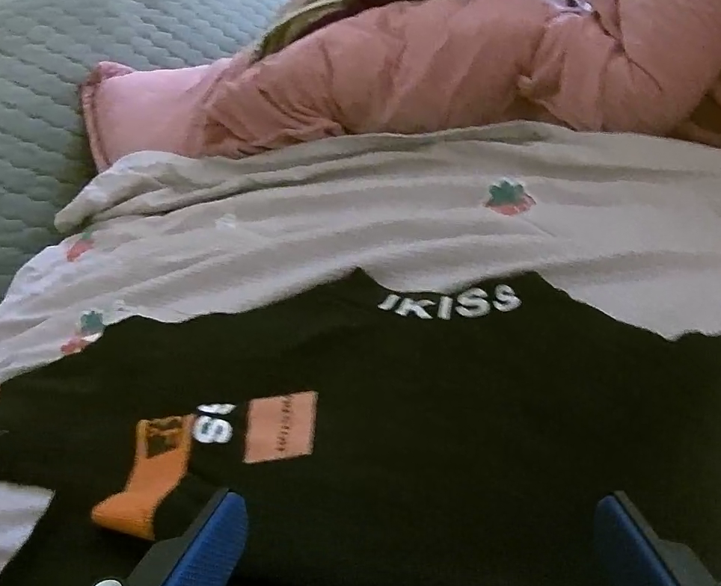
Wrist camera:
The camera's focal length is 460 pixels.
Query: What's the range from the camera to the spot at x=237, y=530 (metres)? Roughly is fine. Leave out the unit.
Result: 0.11
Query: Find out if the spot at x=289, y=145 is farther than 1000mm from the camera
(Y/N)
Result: N
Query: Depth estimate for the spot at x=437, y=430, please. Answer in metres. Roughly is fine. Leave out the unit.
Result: 0.22
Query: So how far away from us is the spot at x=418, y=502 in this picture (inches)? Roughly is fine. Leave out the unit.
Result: 7
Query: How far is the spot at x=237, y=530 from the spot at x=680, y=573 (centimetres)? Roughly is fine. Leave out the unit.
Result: 11
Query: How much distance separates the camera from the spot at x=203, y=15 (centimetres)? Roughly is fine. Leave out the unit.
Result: 98
